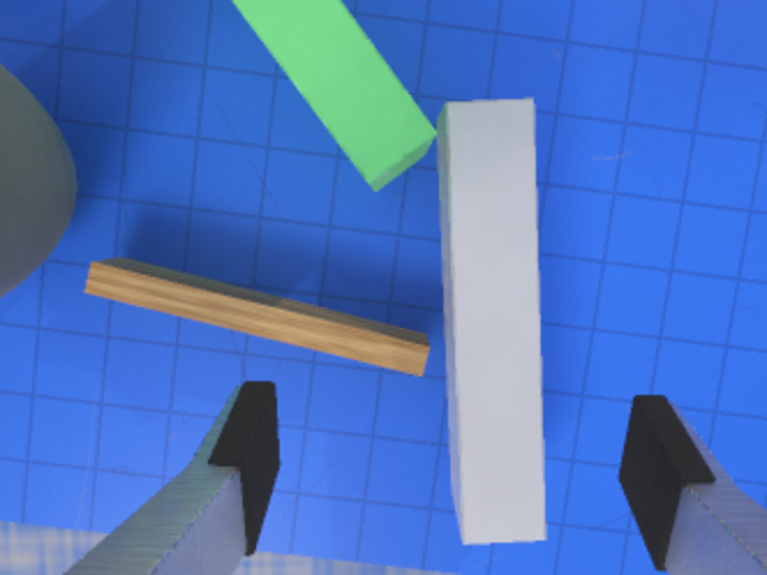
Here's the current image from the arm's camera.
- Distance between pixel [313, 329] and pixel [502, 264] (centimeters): 6.7
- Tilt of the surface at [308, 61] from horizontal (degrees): 0
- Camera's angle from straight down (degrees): 7
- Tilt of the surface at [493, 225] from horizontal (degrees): 0
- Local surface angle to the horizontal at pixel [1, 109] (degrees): 86
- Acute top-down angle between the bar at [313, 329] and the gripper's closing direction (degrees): 13
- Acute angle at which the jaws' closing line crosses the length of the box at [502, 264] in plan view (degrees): 86
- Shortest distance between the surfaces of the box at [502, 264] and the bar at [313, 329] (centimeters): 0.7
